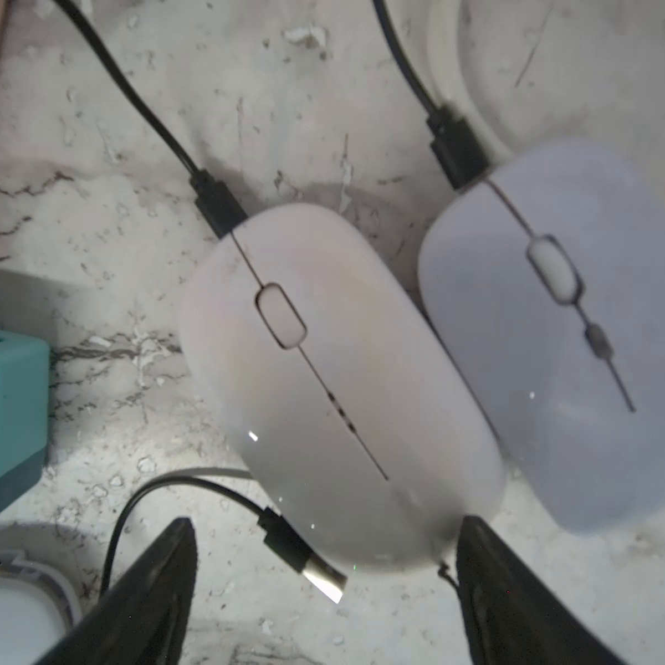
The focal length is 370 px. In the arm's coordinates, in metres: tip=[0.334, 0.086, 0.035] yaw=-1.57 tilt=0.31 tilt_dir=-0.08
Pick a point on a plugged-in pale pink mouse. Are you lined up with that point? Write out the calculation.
Plugged-in pale pink mouse: pixel (334, 392)
Where the gripper would land: (318, 542)
Gap right in the image ~ 0.004 m
Gap up in the image ~ 0.037 m
Image right, in the arm's axes = (cos(yaw), sin(yaw)) = (cos(-1.57), sin(-1.57)) = (0.001, -1.000)
Image up, in the arm's axes = (-sin(yaw), cos(yaw)) = (1.000, 0.001)
Move = gap right * image right + gap up * image up = 0.004 * (0.001, -1.000) + 0.037 * (1.000, 0.001) = (0.037, -0.004) m
New position = tip + move = (0.334, 0.086) + (0.037, -0.004) = (0.371, 0.082) m
Length of the move = sqrt(0.037**2 + (-0.004)**2) = 0.037 m
Lined up (within 0.02 m)? 0.037 >= 0.02, so no
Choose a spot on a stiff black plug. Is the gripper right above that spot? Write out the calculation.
Stiff black plug: pixel (219, 200)
Where the gripper would land: (318, 542)
Gap right in the image ~ -0.027 m
Gap up in the image ~ 0.082 m
Image right, in the arm's axes = (cos(yaw), sin(yaw)) = (cos(-1.57), sin(-1.57)) = (0.001, -1.000)
Image up, in the arm's axes = (-sin(yaw), cos(yaw)) = (1.000, 0.001)
Move = gap right * image right + gap up * image up = -0.027 * (0.001, -1.000) + 0.082 * (1.000, 0.001) = (0.082, 0.027) m
New position = tip + move = (0.334, 0.086) + (0.082, 0.027) = (0.416, 0.113) m
Length of the move = sqrt(0.082**2 + 0.027**2) = 0.086 m
Lined up (within 0.02 m)? 0.086 >= 0.02, so no
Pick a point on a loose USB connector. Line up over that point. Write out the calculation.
Loose USB connector: pixel (314, 568)
Where the gripper would land: (318, 542)
Gap right in the image ~ -0.001 m
Gap up in the image ~ -0.014 m
Image right, in the arm's axes = (cos(yaw), sin(yaw)) = (cos(-1.57), sin(-1.57)) = (0.001, -1.000)
Image up, in the arm's axes = (-sin(yaw), cos(yaw)) = (1.000, 0.001)
Move = gap right * image right + gap up * image up = -0.001 * (0.001, -1.000) + (-0.014) * (1.000, 0.001) = (-0.014, 0.001) m
New position = tip + move = (0.334, 0.086) + (-0.014, 0.001) = (0.320, 0.087) m
Length of the move = sqrt((-0.014)**2 + 0.001**2) = 0.014 m
Already lined up (within 0.02 m)? 0.014 < 0.02, so yes
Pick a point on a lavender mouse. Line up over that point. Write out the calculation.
Lavender mouse: pixel (581, 333)
Where the gripper would land: (318, 542)
Gap right in the image ~ 0.063 m
Gap up in the image ~ 0.051 m
Image right, in the arm's axes = (cos(yaw), sin(yaw)) = (cos(-1.57), sin(-1.57)) = (0.001, -1.000)
Image up, in the arm's axes = (-sin(yaw), cos(yaw)) = (1.000, 0.001)
Move = gap right * image right + gap up * image up = 0.063 * (0.001, -1.000) + 0.051 * (1.000, 0.001) = (0.051, -0.063) m
New position = tip + move = (0.334, 0.086) + (0.051, -0.063) = (0.385, 0.023) m
Length of the move = sqrt(0.051**2 + (-0.063)**2) = 0.081 m
Already lined up (within 0.02 m)? 0.081 >= 0.02, so no
